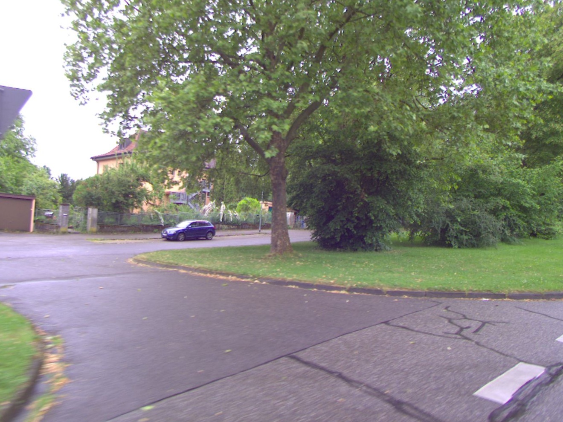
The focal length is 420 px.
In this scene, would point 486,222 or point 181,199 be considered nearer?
point 486,222

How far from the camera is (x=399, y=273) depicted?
11.1 metres

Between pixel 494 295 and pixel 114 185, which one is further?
pixel 114 185

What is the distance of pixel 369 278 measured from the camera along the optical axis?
33.5 feet

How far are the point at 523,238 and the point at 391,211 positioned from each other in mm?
10600

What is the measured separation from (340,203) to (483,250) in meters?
6.44

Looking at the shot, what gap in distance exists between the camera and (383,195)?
61.2 ft

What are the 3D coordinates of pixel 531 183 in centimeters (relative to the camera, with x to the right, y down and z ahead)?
(1353, -144, 2523)

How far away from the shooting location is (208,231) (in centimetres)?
3069

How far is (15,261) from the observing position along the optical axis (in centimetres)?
1456

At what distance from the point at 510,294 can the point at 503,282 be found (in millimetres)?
573

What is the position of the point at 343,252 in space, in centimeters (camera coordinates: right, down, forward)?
(243, 164, 1746)

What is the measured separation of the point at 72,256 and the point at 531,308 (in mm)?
16390

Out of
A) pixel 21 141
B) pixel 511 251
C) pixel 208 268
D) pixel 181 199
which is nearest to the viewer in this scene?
pixel 208 268

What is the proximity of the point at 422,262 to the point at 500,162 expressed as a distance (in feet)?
60.1

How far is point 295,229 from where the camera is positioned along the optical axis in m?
41.9

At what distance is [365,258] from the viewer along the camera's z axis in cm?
1458

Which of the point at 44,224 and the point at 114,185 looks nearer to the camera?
the point at 44,224

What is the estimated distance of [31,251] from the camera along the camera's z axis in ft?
59.2

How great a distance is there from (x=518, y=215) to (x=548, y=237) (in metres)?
6.57

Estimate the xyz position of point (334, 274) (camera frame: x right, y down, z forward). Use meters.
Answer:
(1.28, 1.53, 10.70)

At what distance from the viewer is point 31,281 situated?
1000cm

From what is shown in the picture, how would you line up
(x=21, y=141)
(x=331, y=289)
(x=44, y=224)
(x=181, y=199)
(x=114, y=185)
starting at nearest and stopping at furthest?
(x=331, y=289) → (x=44, y=224) → (x=114, y=185) → (x=181, y=199) → (x=21, y=141)
